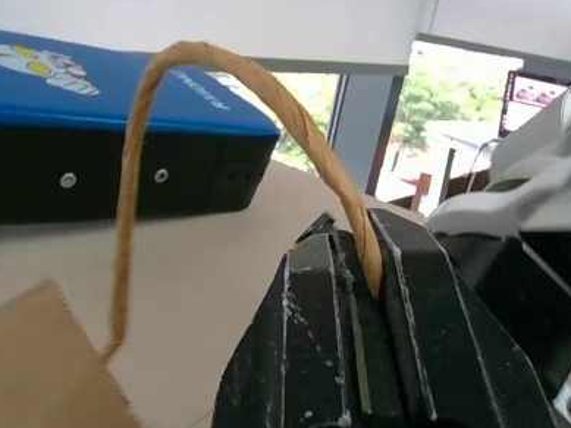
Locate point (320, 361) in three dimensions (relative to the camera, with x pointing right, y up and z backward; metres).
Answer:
(0.004, -0.015, -0.061)

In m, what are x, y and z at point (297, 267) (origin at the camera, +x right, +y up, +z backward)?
(0.002, -0.007, -0.073)

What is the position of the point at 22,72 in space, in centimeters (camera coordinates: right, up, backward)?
(-20.8, 11.3, -46.4)

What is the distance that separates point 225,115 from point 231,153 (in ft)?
0.128

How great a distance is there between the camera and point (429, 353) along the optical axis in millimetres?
61

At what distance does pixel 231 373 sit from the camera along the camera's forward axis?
0.064m

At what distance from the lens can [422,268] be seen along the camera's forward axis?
7.0cm

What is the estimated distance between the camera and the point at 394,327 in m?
0.065

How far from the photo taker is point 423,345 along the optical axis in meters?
0.061

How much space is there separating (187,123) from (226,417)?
474 millimetres

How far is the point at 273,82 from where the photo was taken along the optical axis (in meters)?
0.079

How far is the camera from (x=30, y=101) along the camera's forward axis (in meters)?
0.427

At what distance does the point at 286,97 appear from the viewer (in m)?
0.079

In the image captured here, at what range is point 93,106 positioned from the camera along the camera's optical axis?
46.2 cm
